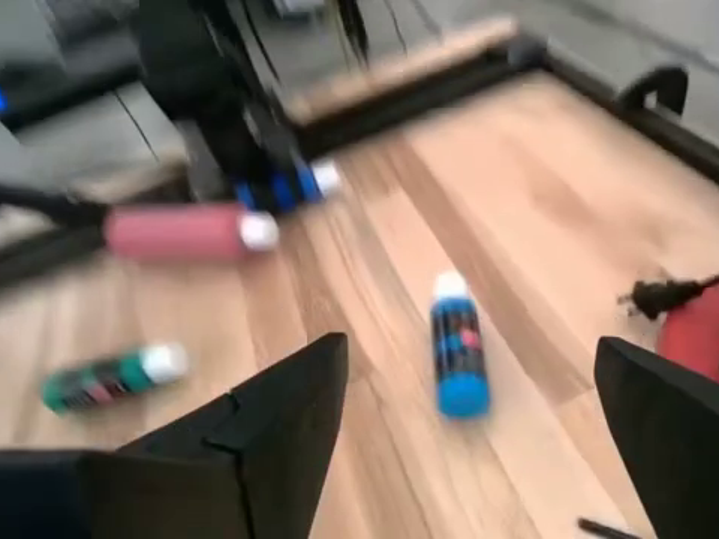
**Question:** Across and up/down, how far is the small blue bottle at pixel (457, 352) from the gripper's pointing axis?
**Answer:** Right by 0.3in, down by 3.9in

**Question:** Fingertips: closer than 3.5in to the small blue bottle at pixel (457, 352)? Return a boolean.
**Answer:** False

